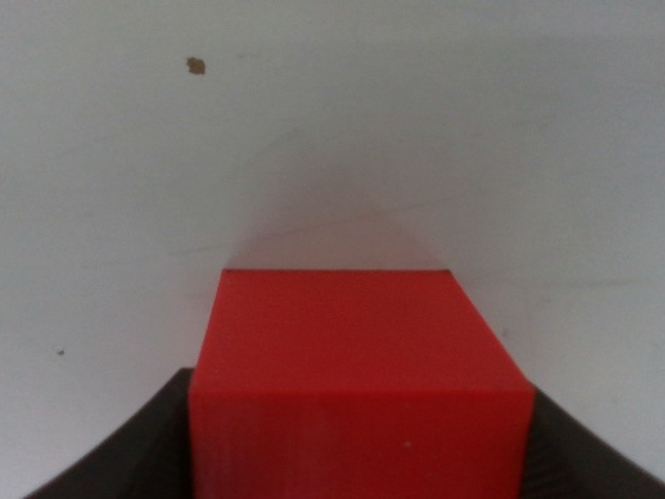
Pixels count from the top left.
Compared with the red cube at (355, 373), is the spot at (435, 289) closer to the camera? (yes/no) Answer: No.
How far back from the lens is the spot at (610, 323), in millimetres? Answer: 142 mm.
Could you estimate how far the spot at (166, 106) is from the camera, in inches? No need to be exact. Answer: 5 in.
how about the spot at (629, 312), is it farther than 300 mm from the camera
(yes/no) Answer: No.
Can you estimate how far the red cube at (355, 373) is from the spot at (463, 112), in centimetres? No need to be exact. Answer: 6 cm.
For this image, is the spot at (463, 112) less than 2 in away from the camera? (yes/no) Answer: No.
